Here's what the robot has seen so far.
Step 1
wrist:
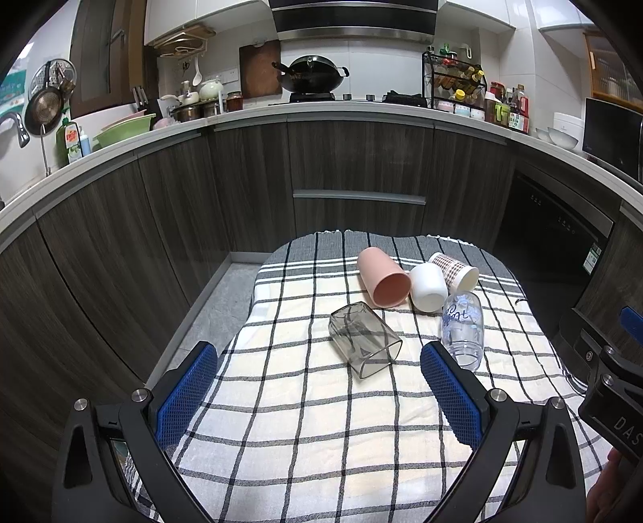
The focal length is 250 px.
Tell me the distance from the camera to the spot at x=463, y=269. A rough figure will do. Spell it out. Thirty-nine centimetres
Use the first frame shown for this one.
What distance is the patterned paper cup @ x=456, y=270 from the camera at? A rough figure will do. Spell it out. Forty centimetres
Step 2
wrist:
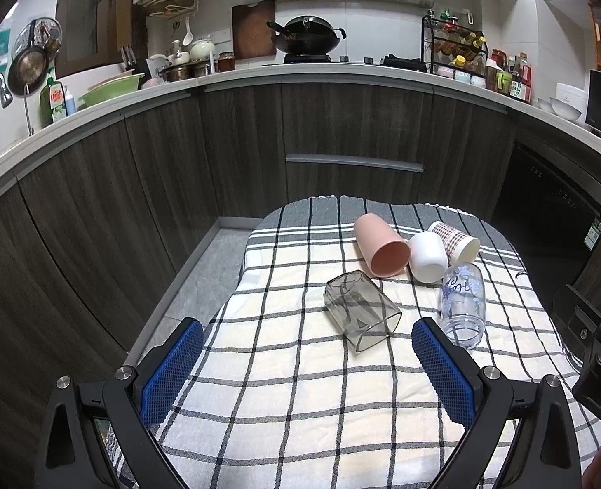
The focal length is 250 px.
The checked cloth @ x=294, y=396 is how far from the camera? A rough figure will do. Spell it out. Twenty-six centimetres
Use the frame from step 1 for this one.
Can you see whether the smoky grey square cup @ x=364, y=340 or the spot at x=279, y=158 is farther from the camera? The spot at x=279, y=158
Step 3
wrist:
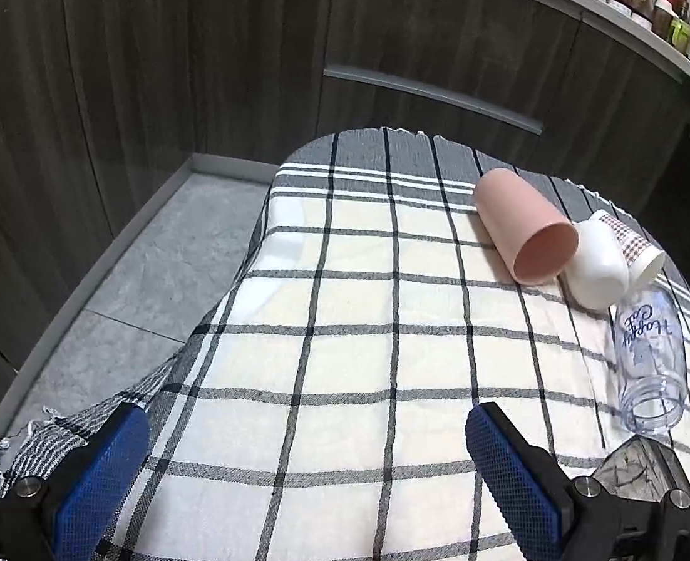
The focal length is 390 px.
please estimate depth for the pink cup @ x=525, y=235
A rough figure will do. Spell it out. Thirty centimetres
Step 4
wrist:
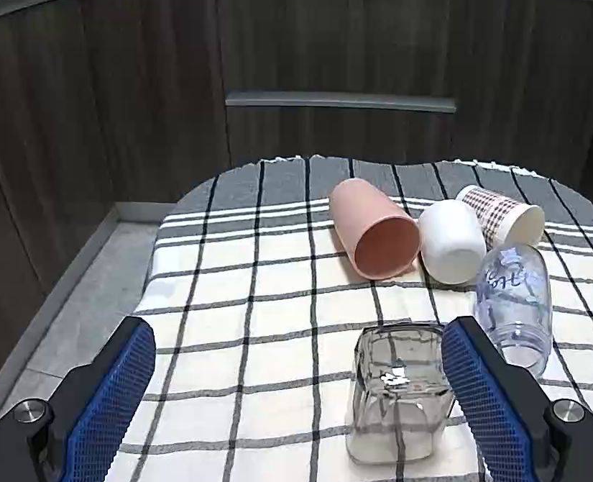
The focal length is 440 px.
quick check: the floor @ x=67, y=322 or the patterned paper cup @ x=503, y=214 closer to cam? The patterned paper cup
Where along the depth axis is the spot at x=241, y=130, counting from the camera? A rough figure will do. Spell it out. One hundred fifteen centimetres
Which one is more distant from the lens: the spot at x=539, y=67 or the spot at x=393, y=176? The spot at x=539, y=67
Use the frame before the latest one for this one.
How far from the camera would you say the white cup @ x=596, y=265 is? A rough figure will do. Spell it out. Thirty centimetres
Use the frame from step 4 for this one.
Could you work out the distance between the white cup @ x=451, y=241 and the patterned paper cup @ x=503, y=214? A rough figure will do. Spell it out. Eight centimetres
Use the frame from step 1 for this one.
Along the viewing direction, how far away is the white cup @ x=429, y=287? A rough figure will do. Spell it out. Thirty-eight centimetres
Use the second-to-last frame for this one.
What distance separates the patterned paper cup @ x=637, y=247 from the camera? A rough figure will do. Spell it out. Thirty-two centimetres
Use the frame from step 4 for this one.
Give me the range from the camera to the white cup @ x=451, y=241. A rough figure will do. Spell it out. Forty centimetres
